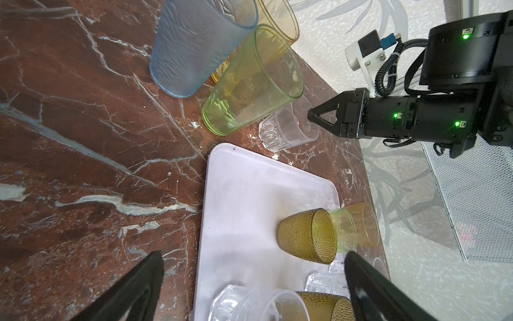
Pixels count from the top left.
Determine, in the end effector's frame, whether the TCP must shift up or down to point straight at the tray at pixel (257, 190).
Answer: For pointing at the tray at pixel (257, 190), the required vertical shift in the gripper frame is down.
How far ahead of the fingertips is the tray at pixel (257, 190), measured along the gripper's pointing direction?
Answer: 7.6 in ahead.
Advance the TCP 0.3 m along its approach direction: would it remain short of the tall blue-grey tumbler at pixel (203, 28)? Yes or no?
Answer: No.
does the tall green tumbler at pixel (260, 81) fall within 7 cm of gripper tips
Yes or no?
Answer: No.
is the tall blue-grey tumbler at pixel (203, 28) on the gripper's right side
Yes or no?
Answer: No.
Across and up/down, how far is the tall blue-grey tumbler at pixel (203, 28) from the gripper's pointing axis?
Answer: It's 1.8 in left and 4.5 in up in the gripper's frame.
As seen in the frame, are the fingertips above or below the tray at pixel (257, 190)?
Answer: In the frame, the fingertips are below the tray at pixel (257, 190).
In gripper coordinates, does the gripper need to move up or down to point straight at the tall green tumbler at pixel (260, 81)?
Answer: In the gripper's frame, pointing straight at the tall green tumbler at pixel (260, 81) requires the gripper to move up.
